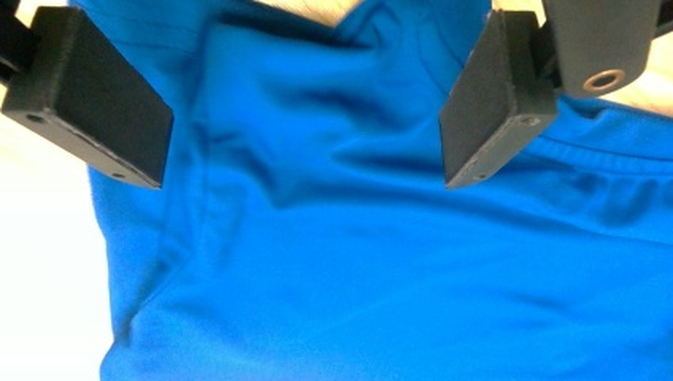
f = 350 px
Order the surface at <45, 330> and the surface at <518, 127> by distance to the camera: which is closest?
The surface at <518, 127>

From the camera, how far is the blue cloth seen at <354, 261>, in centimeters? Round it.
Around 16cm

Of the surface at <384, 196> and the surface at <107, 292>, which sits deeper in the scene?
The surface at <107, 292>

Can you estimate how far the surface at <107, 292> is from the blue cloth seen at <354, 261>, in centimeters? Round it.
Around 12cm

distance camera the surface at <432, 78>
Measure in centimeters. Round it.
Around 11cm

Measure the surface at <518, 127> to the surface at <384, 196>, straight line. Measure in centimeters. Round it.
Around 7cm

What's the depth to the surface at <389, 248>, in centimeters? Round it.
Around 15cm

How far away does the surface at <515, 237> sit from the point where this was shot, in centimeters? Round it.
Around 15cm

